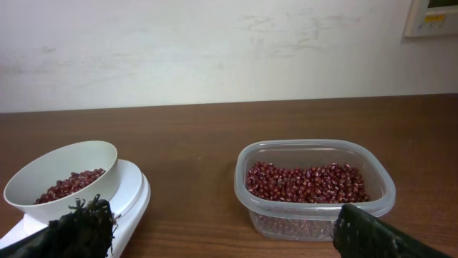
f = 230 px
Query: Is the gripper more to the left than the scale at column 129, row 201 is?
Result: no
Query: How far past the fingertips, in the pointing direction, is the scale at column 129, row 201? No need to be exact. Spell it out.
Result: sixteen centimetres
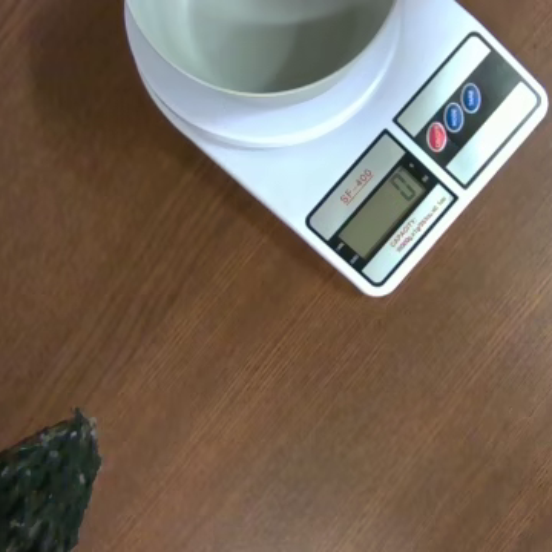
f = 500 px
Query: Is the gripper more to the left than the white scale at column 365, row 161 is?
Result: yes
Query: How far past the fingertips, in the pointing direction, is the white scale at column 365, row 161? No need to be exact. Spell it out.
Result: twenty centimetres
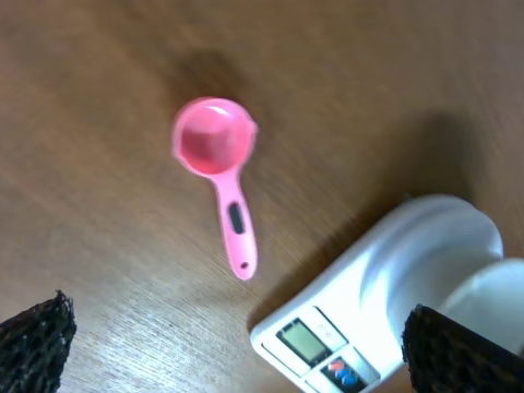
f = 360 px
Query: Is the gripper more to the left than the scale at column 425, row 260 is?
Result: yes
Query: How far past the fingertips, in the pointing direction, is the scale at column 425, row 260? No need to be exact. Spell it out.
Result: fifteen centimetres
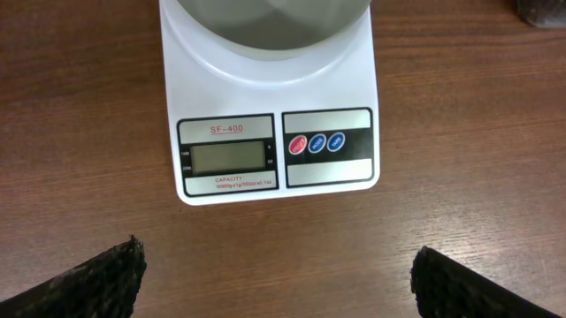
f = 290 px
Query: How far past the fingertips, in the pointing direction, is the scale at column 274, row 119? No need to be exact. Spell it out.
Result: thirteen centimetres
